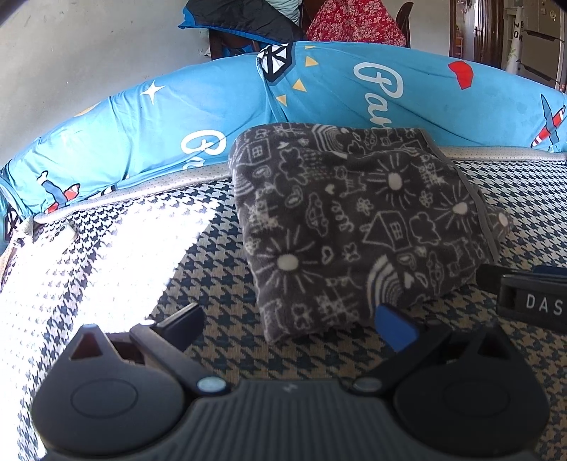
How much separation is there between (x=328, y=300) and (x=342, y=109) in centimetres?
30.6

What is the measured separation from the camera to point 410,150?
0.247 m

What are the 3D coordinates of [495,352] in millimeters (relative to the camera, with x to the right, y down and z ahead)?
(73, 38, 67)

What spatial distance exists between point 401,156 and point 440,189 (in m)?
0.052

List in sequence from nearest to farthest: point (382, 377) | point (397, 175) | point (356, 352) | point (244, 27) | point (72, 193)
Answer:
point (382, 377) → point (356, 352) → point (397, 175) → point (72, 193) → point (244, 27)

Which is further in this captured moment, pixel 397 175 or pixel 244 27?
pixel 244 27

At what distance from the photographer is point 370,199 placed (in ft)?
0.738

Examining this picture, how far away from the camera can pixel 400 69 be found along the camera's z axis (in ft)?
1.067

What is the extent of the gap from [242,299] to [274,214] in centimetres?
9.0

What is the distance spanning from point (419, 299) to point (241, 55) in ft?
1.360

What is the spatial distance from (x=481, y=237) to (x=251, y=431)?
0.251 m

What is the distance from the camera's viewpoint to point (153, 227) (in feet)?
1.099

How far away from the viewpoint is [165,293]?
264 millimetres

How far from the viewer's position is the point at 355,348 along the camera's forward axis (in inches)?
8.28

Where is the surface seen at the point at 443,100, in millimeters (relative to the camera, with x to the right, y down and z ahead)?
(263, -246, 345)

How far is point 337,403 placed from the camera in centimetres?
5.3

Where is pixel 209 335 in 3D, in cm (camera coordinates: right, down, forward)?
(-7.5, 8.5, 23.1)

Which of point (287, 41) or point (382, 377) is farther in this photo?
point (287, 41)

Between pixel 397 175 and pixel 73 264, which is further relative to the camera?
pixel 73 264

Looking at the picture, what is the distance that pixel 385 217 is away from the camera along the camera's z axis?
0.219m

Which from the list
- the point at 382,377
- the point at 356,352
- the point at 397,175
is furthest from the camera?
the point at 397,175

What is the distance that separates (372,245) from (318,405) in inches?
6.79

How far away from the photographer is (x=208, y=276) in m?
0.273
